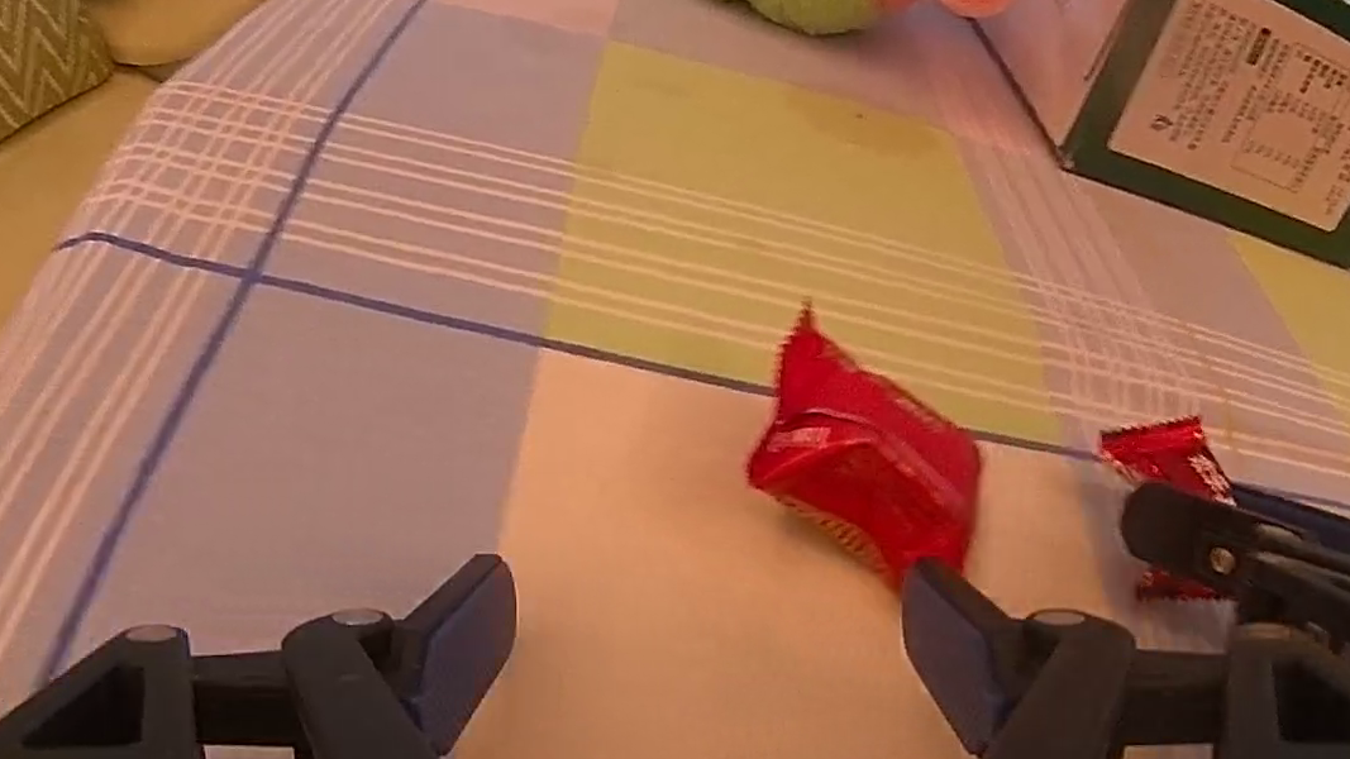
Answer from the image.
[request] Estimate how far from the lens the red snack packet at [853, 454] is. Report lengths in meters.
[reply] 0.187
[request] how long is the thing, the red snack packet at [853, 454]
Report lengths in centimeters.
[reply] 5.2
